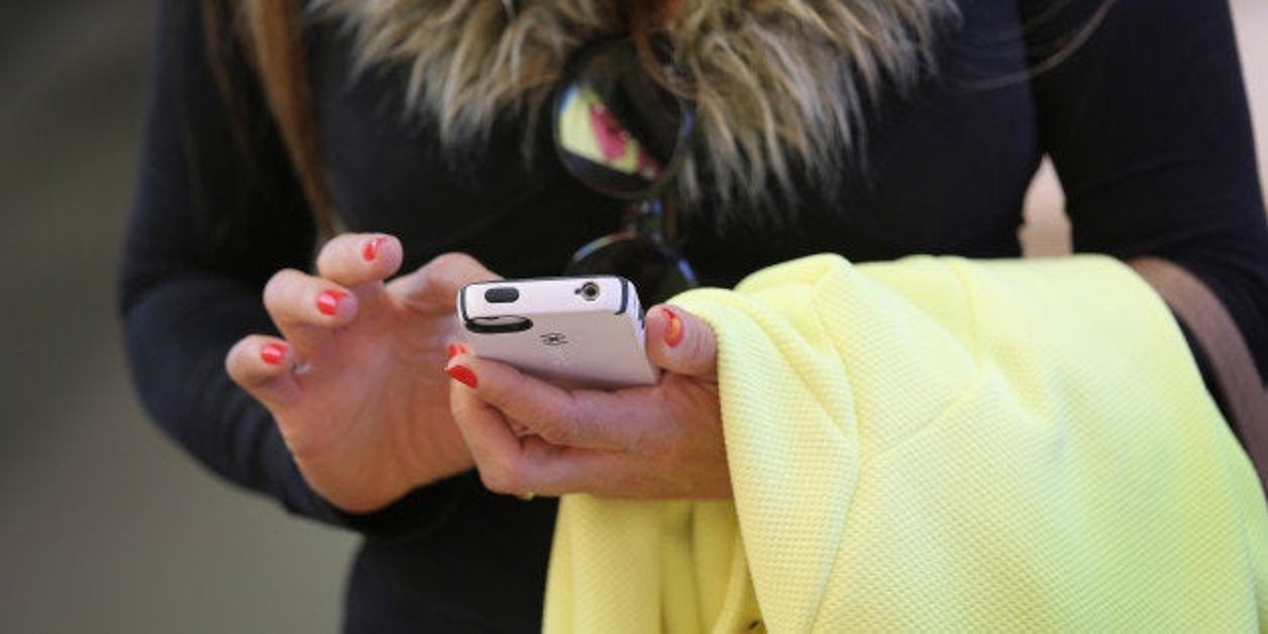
Input: How much farther from the camera is pixel x=1077, y=67 than pixel x=558, y=439? Use m. Digits only.
Output: 0.135
Input: Range to the sunglasses? Use m. Digits only.
Output: 0.796
Input: Looking at this photo, what's the depth of the white smartphone? Use m. Digits only.
Output: 0.633
Input: Find the distance between pixel x=1166, y=447 and the camera. Use m. Digits only.
Output: 0.707
Input: From the camera, how far is pixel x=778, y=449? Use m. Digits only.
Output: 0.659
